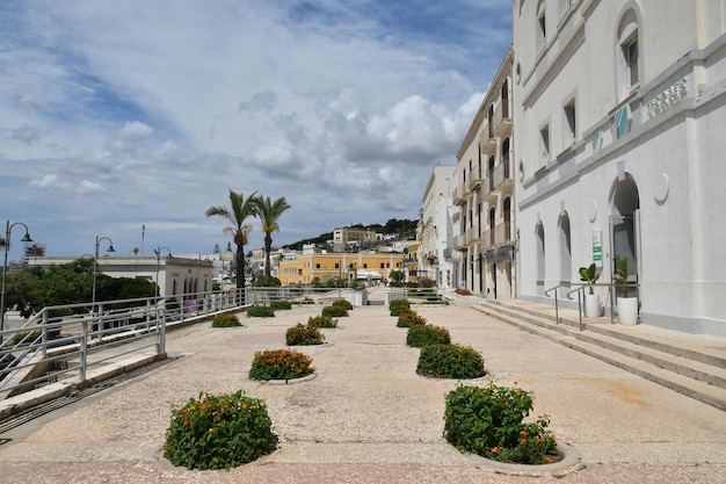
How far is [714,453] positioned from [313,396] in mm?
4670

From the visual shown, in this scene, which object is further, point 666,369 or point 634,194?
point 634,194

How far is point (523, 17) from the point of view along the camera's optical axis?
23.5m

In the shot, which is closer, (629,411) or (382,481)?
(382,481)

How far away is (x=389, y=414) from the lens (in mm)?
6203

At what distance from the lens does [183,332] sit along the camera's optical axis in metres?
16.8

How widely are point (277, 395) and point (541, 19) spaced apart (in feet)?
66.7

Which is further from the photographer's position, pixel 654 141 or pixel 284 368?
pixel 654 141

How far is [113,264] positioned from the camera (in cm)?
5488

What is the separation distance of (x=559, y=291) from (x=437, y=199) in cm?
4555

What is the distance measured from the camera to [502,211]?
1184 inches

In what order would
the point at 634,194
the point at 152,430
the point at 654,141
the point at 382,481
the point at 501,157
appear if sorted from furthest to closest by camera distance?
1. the point at 501,157
2. the point at 634,194
3. the point at 654,141
4. the point at 152,430
5. the point at 382,481

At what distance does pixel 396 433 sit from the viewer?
215 inches

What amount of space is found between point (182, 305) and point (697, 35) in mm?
16907

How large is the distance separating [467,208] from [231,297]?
21520mm

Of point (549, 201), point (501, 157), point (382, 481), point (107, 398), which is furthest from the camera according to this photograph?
point (501, 157)

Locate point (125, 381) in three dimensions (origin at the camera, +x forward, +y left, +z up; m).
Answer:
(8.49, 3.91, -2.30)

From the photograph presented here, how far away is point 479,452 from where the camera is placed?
472 cm

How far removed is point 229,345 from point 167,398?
20.3 feet

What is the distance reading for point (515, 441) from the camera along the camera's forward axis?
465 cm

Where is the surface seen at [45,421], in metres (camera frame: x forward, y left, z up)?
(6.07, 3.74, -2.12)

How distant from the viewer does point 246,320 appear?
21.4 meters

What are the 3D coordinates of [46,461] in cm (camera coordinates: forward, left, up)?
(473, 290, -201)
